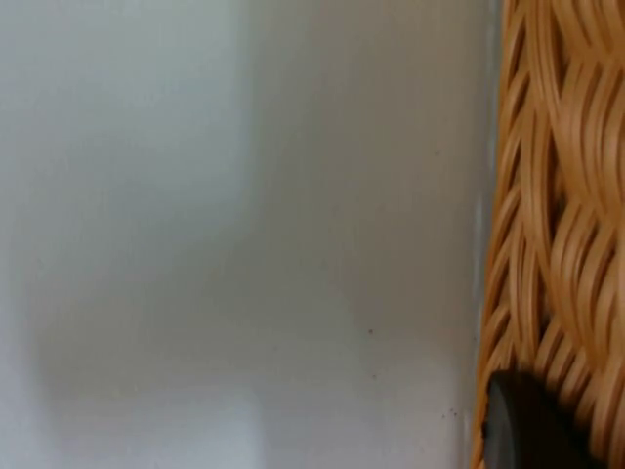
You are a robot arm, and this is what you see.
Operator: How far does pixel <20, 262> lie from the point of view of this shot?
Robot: 103 millimetres
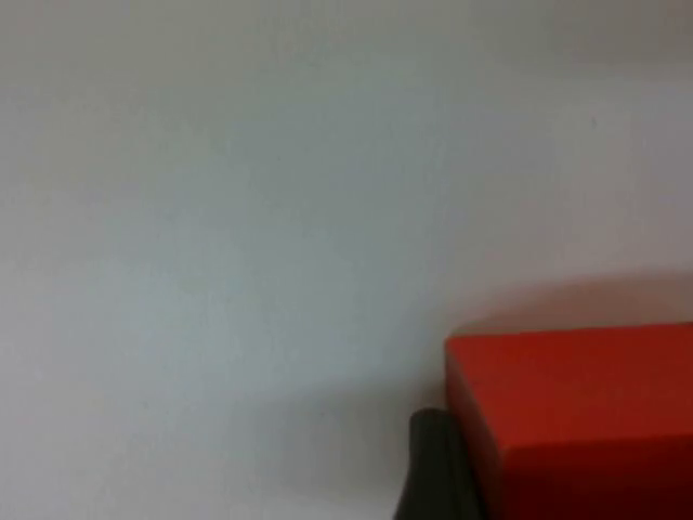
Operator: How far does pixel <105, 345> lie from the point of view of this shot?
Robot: 125 millimetres
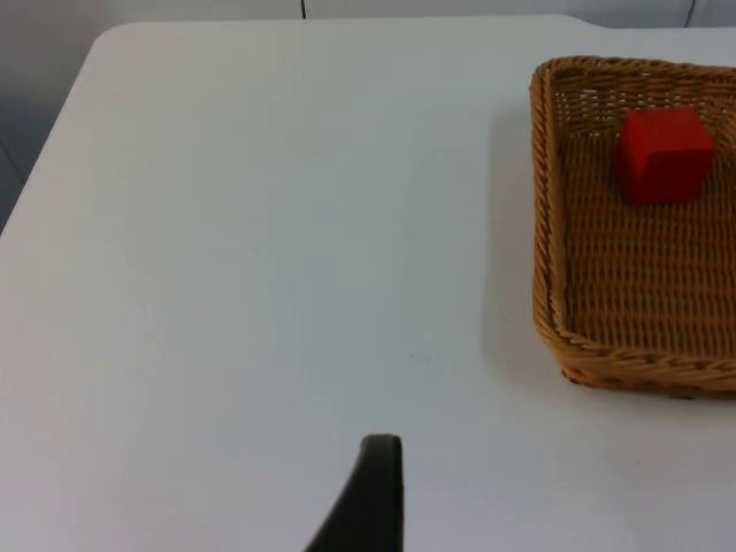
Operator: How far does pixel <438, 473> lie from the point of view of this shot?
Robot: 417 millimetres
